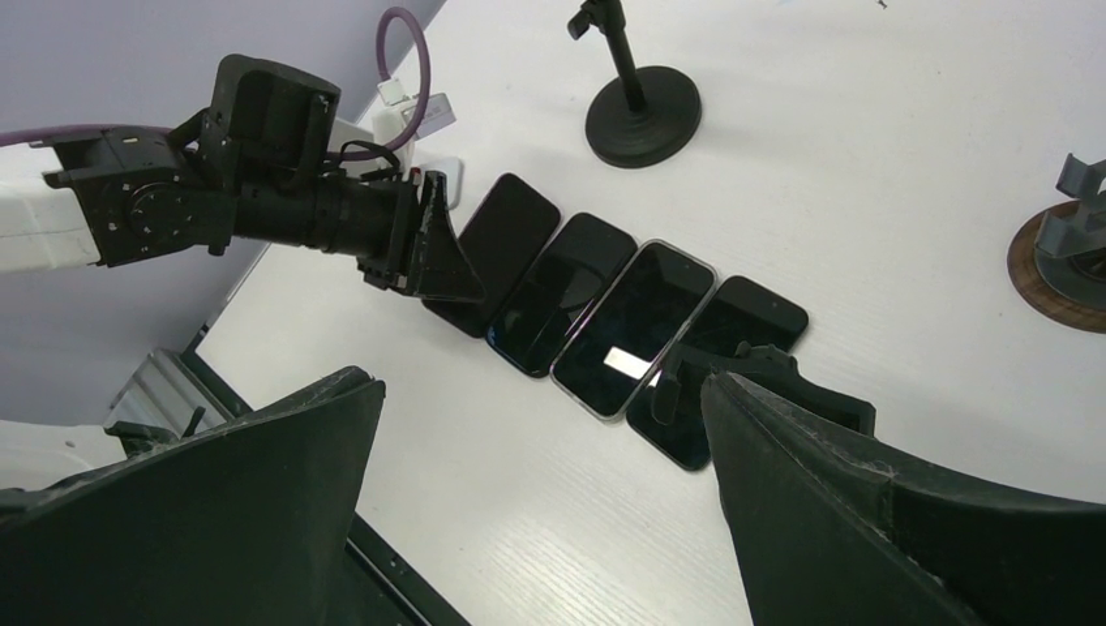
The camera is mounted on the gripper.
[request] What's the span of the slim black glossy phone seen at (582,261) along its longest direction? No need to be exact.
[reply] Approx. 15 cm.
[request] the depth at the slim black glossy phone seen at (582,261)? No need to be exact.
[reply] Approx. 50 cm.
